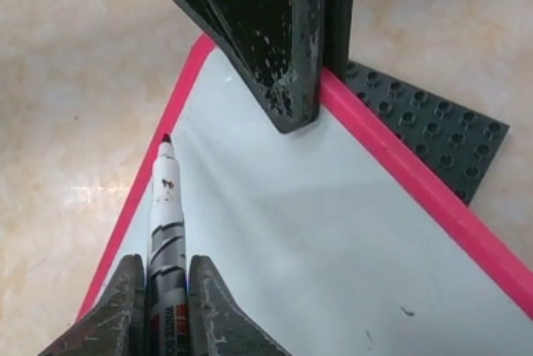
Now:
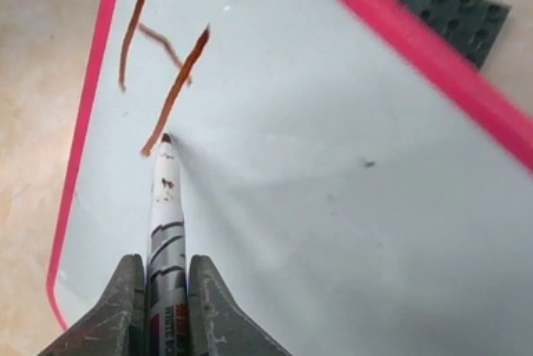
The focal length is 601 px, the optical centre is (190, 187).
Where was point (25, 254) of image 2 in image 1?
[37, 327]
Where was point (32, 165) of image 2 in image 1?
[49, 239]
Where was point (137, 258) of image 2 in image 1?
on the gripper
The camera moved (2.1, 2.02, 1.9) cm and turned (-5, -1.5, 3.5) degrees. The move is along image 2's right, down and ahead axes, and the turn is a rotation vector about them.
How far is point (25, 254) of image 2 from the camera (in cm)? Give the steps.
In image 1: (37, 327)
Lens distortion: small
Without the rotation = (37, 327) rotated by (5, 1.5, -3.5) degrees = (63, 280)
Shift in x = 63 − 25 = 38 px
Pixels from centre = 63 − 190 = -127 px
Depth = (focal length × move right − pixels from centre × move ahead) / shift = (601 × 2.1 − (-127) × 1.9) / 38 = (1262.1 − (-241.3)) / 38 = 1503.4 / 38 = 39.6 cm
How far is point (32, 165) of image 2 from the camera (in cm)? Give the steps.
In image 1: (49, 239)
Lens distortion: small
Without the rotation = (49, 239) rotated by (5, 1.5, -3.5) degrees = (68, 194)
Shift in x = 68 − 32 = 36 px
Pixels from centre = 68 − 190 = -122 px
Depth = (focal length × move right − pixels from centre × move ahead) / shift = (601 × 2.1 − (-122) × 1.9) / 36 = (1262.1 − (-231.8)) / 36 = 1493.9 / 36 = 41.5 cm
